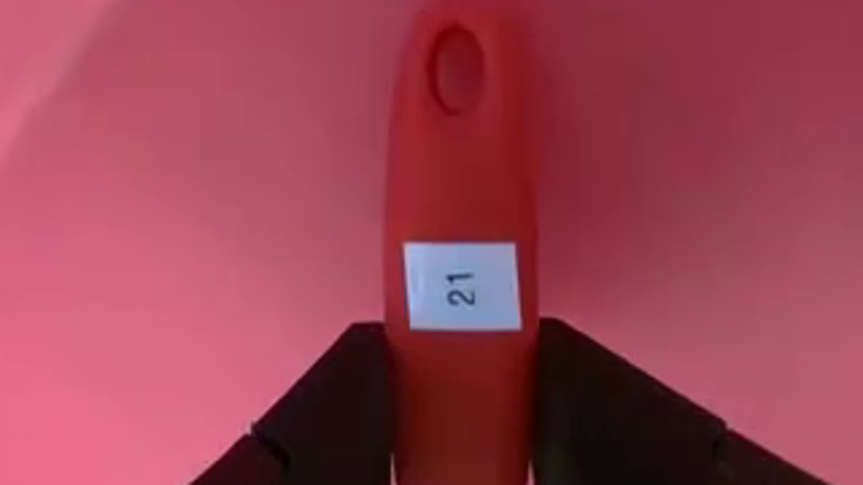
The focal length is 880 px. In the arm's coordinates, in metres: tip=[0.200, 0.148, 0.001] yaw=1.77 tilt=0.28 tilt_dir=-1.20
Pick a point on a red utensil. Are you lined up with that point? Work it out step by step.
Red utensil: pixel (459, 219)
Where the gripper would land: (454, 351)
Gap right in the image ~ 0.001 m
Gap up in the image ~ 0.021 m
Image right, in the arm's axes = (cos(yaw), sin(yaw)) = (cos(1.77), sin(1.77)) = (-0.198, 0.980)
Image up, in the arm's axes = (-sin(yaw), cos(yaw)) = (-0.980, -0.198)
Move = gap right * image right + gap up * image up = 0.001 * (-0.198, 0.980) + 0.021 * (-0.980, -0.198) = (-0.021, -0.003) m
Goal = tip + move = (0.200, 0.148) + (-0.021, -0.003) = (0.179, 0.145) m
Length of the move = sqrt((-0.021)**2 + (-0.003)**2) = 0.021 m
Lined up (within 0.02 m)? 0.021 >= 0.02, so no
